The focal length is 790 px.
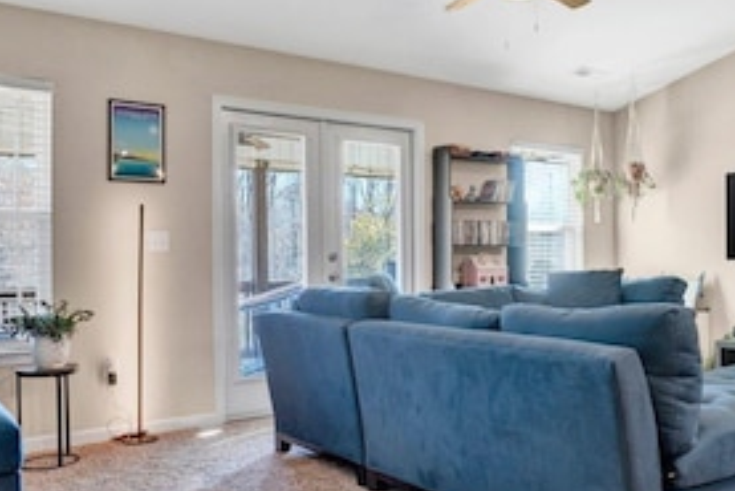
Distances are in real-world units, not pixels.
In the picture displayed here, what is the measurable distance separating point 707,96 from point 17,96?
16.6 feet

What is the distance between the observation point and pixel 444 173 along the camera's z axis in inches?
236

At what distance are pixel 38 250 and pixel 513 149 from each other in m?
3.68

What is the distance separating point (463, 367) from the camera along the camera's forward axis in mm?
2921

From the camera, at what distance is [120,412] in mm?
4895

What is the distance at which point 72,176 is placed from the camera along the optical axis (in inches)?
187

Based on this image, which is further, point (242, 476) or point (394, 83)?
point (394, 83)

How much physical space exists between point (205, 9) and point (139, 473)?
2.59 meters

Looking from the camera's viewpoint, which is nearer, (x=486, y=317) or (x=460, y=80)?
(x=486, y=317)

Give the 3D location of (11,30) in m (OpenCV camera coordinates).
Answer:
(-1.86, -1.16, 4.61)

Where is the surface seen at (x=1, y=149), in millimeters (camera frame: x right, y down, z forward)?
(-1908, -513, 4596)

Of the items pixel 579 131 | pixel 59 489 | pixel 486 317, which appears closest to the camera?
pixel 486 317

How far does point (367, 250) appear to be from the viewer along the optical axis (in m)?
5.82

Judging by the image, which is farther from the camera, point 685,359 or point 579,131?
point 579,131

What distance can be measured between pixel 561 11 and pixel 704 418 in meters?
3.33

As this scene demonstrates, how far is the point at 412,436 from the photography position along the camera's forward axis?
330 cm

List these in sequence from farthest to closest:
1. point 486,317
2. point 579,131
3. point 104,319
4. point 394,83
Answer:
point 579,131 → point 394,83 → point 104,319 → point 486,317

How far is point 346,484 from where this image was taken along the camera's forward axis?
12.3 ft

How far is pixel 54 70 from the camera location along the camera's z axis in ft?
15.4

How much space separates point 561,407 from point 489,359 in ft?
1.21

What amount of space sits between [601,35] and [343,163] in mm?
2079

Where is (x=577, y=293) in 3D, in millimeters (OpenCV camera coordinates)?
(1047, 235, 3800)

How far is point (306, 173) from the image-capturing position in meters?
5.56
